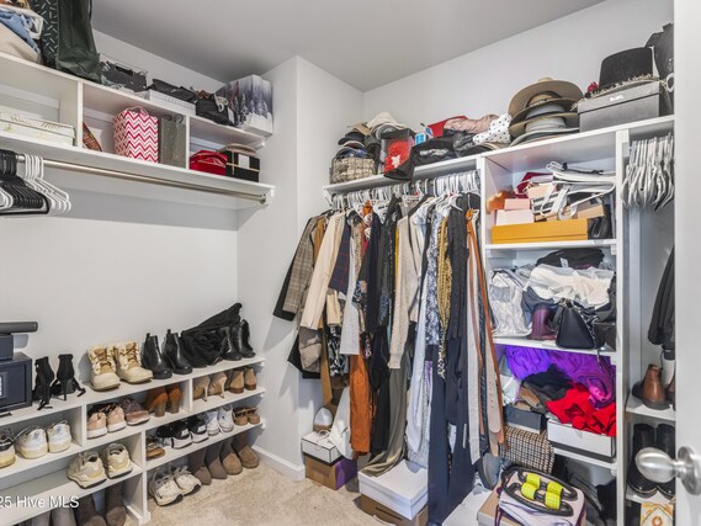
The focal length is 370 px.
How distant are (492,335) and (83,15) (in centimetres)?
221

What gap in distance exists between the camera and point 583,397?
4.78 ft

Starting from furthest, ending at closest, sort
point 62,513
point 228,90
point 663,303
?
point 228,90 → point 62,513 → point 663,303

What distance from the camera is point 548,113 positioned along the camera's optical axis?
5.03 ft

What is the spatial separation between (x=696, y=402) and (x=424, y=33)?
6.59ft

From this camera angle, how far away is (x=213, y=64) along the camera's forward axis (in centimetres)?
224

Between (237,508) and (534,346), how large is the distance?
1639 millimetres

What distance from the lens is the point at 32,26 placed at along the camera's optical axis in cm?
150

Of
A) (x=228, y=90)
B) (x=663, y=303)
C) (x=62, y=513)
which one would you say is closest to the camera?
(x=663, y=303)

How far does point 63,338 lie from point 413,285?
1725 mm

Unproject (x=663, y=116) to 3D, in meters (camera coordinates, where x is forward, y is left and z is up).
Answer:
(1.31, -1.15, 0.54)

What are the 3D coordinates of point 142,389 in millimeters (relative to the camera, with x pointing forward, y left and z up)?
(1808, 1006, -616)

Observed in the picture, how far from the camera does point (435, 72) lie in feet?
7.44

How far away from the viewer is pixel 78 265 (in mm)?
1892

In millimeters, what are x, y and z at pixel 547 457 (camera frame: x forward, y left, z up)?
(1484, -813, -801)

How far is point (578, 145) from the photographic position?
1.50 metres

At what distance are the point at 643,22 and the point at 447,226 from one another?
125 cm

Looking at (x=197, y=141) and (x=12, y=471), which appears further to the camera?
(x=197, y=141)

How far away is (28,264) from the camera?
1739mm

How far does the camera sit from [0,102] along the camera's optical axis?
1.65 metres

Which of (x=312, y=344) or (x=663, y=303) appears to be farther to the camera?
(x=312, y=344)

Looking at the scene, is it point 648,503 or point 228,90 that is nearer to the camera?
point 648,503

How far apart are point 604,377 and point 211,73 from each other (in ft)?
8.86
